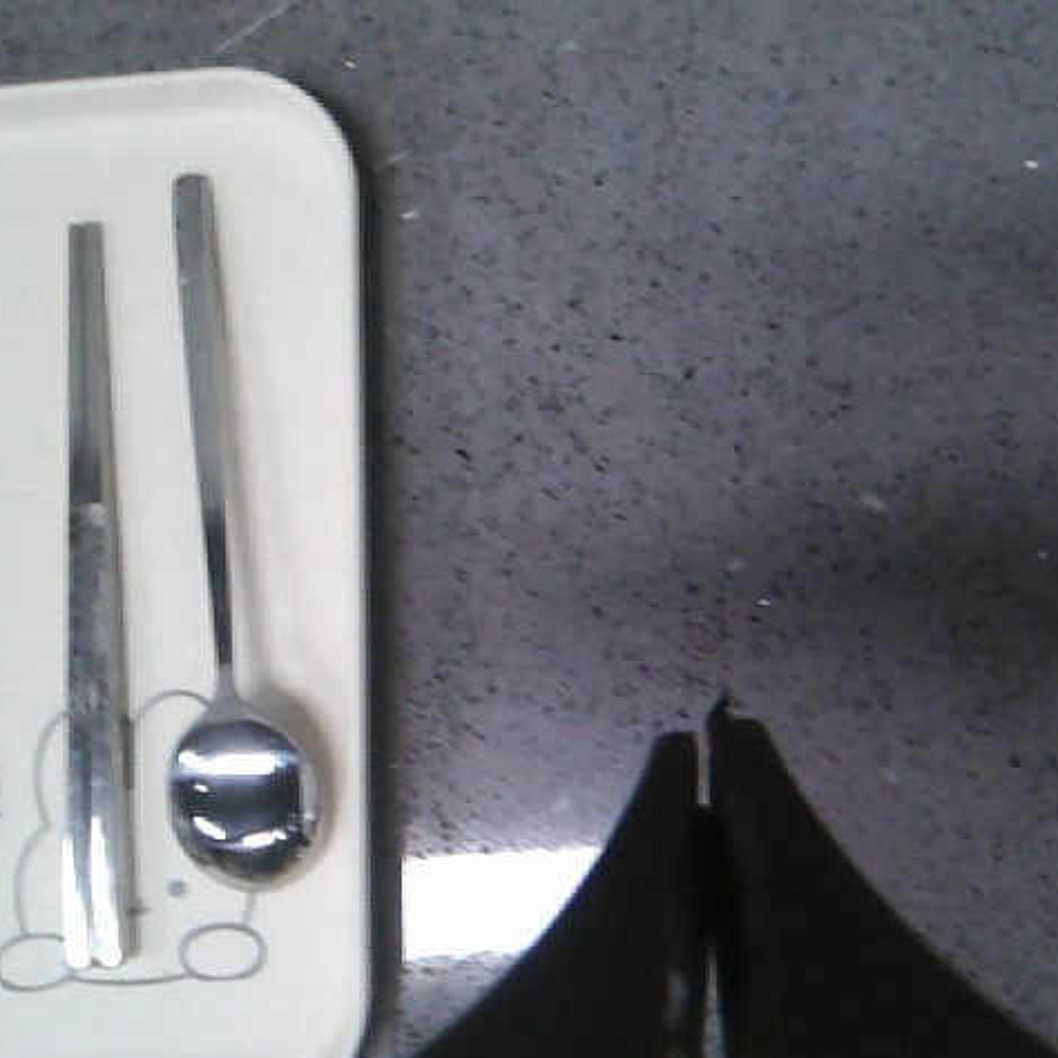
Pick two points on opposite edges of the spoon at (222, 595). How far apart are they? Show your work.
Physical size ~ 18.2 cm
Edges: (181, 178), (252, 886)
Size in the image = sqrt((252 - 181)**2 + (886 - 178)**2) = 712 px
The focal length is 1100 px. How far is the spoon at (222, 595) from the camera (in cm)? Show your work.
Depth = focal length * physical size / size in the image = 1100 * 18.2 / 712 = 28.1 cm
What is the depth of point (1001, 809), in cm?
27.2
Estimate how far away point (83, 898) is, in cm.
27.3
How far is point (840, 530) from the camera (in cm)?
28.0
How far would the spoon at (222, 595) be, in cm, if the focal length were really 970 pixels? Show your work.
Depth = focal length * physical size / size in the image = 970 * 18.2 / 712 = 24.8 cm
